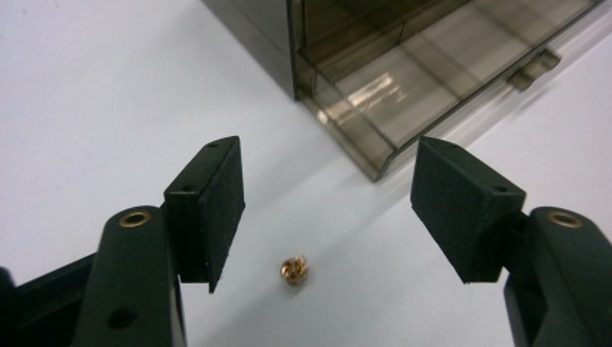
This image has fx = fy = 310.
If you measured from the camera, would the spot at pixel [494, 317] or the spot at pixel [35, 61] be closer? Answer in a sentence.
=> Measured from the camera, the closer of the spot at pixel [494, 317] and the spot at pixel [35, 61] is the spot at pixel [494, 317].
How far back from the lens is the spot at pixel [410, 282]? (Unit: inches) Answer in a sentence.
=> The range from the camera to the spot at pixel [410, 282] is 5.8 inches.
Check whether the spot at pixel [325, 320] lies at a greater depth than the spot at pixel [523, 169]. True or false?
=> false
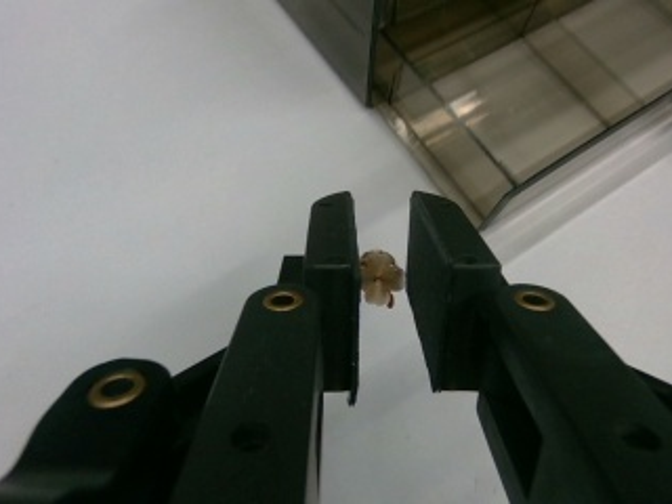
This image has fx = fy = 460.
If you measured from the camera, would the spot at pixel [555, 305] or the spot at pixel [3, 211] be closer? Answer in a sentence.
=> Measured from the camera, the closer of the spot at pixel [555, 305] and the spot at pixel [3, 211] is the spot at pixel [555, 305].
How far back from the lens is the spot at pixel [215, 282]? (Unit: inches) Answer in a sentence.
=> The range from the camera to the spot at pixel [215, 282] is 6.4 inches.
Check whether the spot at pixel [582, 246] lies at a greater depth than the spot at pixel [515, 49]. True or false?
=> false
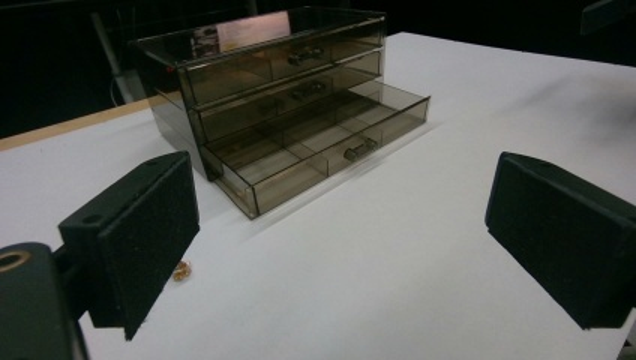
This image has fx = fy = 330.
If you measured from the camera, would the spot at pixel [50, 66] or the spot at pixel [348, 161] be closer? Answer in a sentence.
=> Measured from the camera, the closer of the spot at pixel [50, 66] and the spot at pixel [348, 161] is the spot at pixel [348, 161].
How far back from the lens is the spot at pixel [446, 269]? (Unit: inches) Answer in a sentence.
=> The range from the camera to the spot at pixel [446, 269] is 8.1 inches.
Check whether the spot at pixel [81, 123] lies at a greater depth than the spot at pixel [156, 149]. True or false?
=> true
